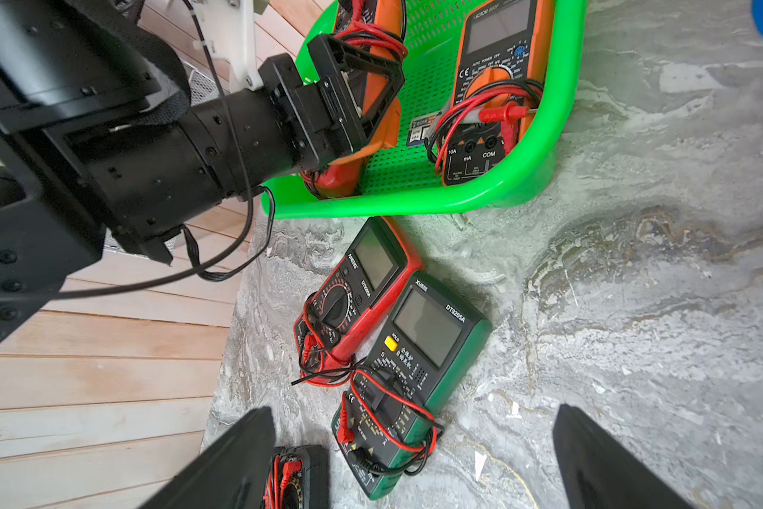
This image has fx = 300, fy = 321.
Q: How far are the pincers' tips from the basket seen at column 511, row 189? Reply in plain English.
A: Distance from the fingertips to the basket seen at column 511, row 189: 12.6 centimeters.
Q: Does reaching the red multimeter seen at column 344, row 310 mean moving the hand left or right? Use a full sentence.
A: Relative to the gripper, the red multimeter seen at column 344, row 310 is on the left.
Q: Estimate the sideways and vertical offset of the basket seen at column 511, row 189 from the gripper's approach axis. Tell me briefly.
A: Go 5.2 centimeters right and 4.1 centimeters up.
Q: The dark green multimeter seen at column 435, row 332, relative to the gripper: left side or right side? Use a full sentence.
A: To line up with the dark green multimeter seen at column 435, row 332, the gripper must shift right.
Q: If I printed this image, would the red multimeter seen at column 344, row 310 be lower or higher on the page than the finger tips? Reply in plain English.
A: The red multimeter seen at column 344, row 310 is higher in the image.
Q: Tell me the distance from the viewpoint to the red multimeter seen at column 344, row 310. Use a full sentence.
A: Along the camera's viewing axis, the red multimeter seen at column 344, row 310 is 33.8 centimeters out.
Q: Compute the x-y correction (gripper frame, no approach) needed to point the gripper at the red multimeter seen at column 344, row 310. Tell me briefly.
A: The gripper should go 8.1 centimeters left and 11.6 centimeters down.
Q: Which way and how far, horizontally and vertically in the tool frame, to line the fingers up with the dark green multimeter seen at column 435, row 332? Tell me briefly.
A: The gripper should go 1.5 centimeters right and 8.4 centimeters down.
